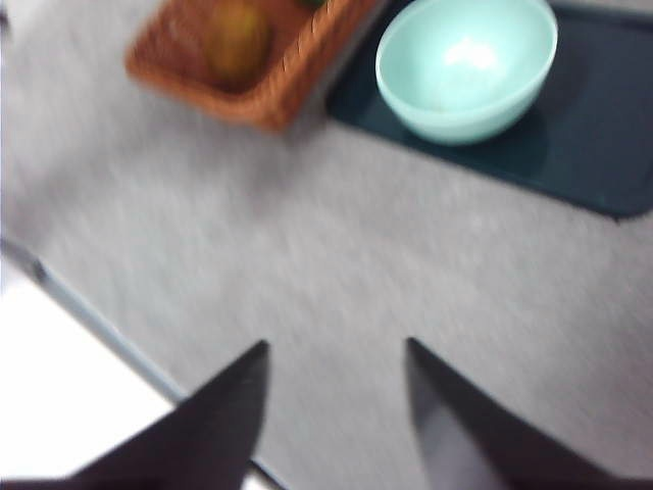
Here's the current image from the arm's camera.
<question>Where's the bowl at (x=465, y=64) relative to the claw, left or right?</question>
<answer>Right</answer>
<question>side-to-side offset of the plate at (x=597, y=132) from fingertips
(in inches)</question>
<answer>Right by 7 in</answer>
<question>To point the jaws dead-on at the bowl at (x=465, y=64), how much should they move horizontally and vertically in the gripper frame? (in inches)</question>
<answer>Right by 4 in, then up by 3 in</answer>
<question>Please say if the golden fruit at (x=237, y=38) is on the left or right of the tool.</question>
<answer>Left</answer>
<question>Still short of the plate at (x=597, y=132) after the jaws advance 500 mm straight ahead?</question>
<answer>No</answer>
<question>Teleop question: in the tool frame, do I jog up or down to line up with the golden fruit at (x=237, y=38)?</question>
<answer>Up</answer>
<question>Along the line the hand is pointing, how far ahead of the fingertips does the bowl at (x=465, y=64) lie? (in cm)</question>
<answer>29 cm</answer>
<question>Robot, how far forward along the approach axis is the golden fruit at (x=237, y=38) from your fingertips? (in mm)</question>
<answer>346 mm</answer>
